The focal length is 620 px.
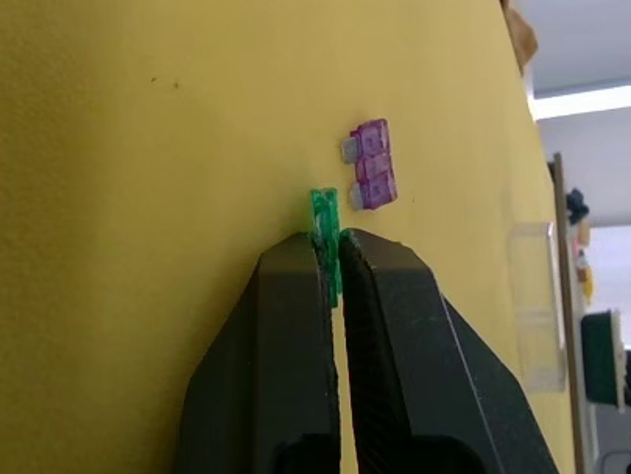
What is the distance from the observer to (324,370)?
0.066 meters

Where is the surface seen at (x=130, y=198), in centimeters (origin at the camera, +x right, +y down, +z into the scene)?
(-2.1, -0.4, 6.8)

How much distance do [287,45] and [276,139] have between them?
19mm

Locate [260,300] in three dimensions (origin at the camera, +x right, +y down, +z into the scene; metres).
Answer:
(-0.007, 0.008, 0.078)

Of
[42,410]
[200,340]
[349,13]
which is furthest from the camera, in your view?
[349,13]

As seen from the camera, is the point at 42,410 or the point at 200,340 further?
the point at 200,340

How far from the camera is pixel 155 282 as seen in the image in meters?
0.071

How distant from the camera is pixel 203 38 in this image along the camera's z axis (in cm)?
8.3

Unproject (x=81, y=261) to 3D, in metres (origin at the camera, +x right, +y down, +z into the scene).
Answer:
(-0.024, 0.003, 0.062)

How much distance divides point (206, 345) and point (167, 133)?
0.091 feet

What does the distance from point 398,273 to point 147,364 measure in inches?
1.34

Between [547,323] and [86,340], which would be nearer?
[86,340]

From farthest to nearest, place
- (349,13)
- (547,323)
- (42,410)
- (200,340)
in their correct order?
1. (547,323)
2. (349,13)
3. (200,340)
4. (42,410)

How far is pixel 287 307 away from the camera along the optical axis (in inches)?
3.00

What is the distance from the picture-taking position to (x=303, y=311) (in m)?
0.075

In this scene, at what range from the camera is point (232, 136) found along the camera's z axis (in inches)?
3.46

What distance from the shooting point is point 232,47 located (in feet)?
0.295

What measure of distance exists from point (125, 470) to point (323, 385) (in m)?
0.023

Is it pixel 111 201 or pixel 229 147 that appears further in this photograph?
pixel 229 147

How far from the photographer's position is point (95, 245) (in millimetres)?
63

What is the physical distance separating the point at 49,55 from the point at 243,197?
0.037 m

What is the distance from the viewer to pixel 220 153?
0.278ft

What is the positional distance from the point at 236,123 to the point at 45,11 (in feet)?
0.113
